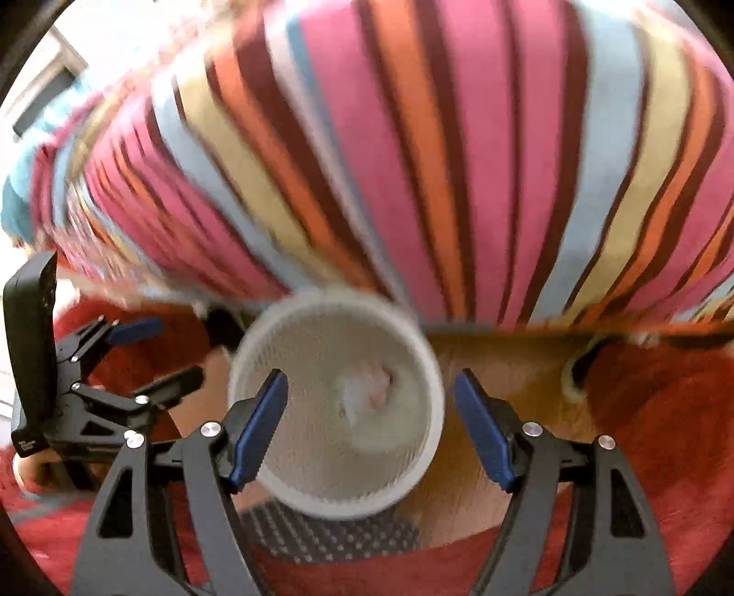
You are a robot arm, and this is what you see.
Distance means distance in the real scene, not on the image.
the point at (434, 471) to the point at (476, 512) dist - 0.111 m
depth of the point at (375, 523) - 0.267 m
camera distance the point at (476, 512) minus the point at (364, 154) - 0.201 m
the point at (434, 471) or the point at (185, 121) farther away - the point at (434, 471)
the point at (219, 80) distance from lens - 0.107 m
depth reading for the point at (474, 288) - 0.250 m
